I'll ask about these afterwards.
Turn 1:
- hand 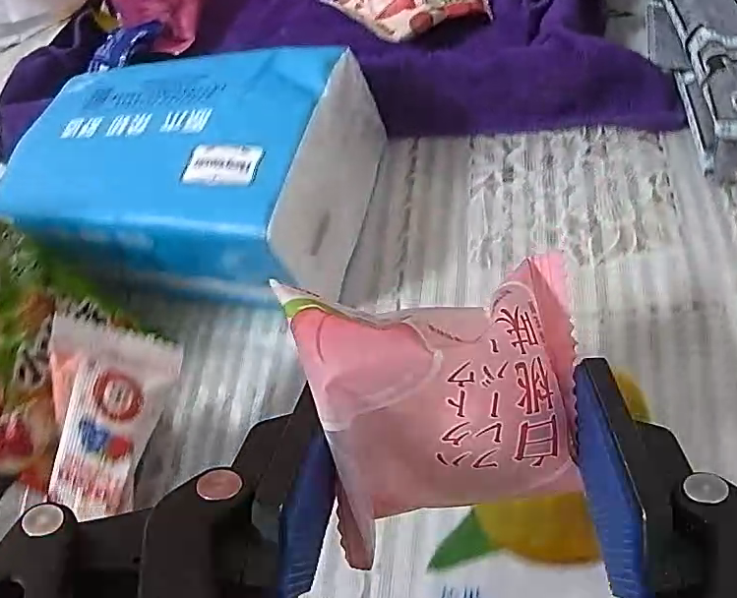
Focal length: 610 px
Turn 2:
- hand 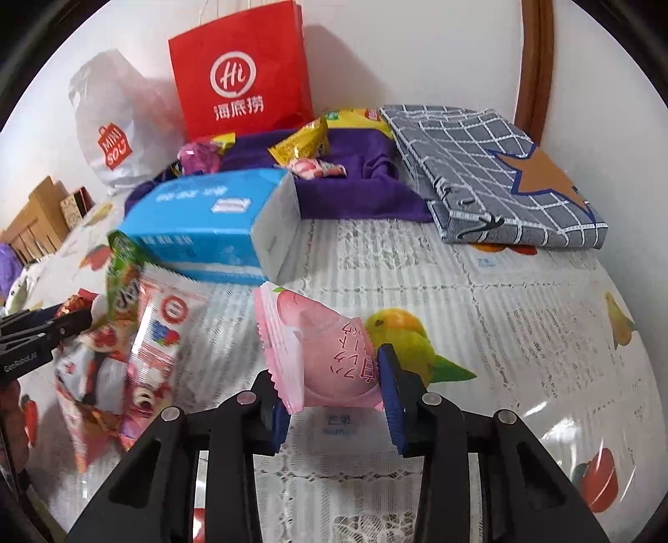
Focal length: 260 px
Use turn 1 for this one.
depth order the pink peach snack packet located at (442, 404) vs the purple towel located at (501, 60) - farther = the purple towel
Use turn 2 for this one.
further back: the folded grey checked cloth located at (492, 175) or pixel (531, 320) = the folded grey checked cloth located at (492, 175)
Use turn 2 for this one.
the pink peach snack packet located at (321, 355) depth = 9.9 centimetres
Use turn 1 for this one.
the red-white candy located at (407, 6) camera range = 25.7 centimetres
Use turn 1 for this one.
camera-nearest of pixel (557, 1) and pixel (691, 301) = pixel (691, 301)
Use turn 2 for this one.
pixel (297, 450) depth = 10.5 centimetres
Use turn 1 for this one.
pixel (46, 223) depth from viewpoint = 20.3 centimetres
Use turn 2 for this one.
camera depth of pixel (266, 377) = 8.9 centimetres
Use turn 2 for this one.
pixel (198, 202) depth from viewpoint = 15.9 centimetres
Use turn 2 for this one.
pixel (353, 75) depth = 36.8 centimetres
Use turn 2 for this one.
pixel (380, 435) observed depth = 10.8 centimetres
